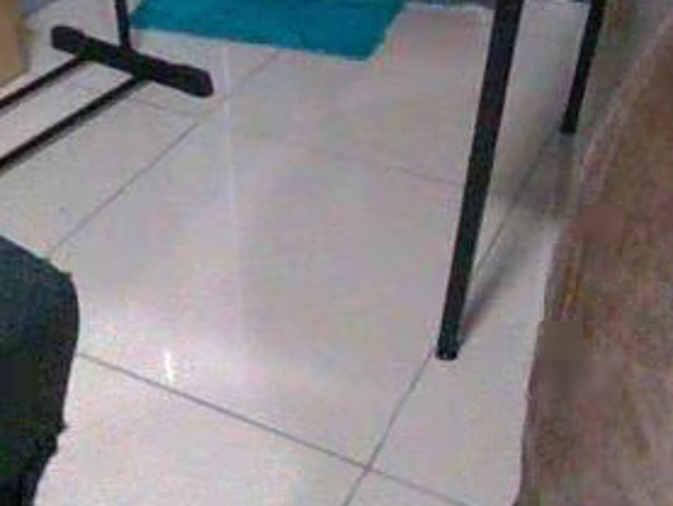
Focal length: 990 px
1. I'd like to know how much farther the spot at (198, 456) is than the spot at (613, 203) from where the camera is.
0.627 m
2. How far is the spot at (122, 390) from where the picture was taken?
1.178 m
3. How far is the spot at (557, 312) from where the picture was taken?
0.487 m
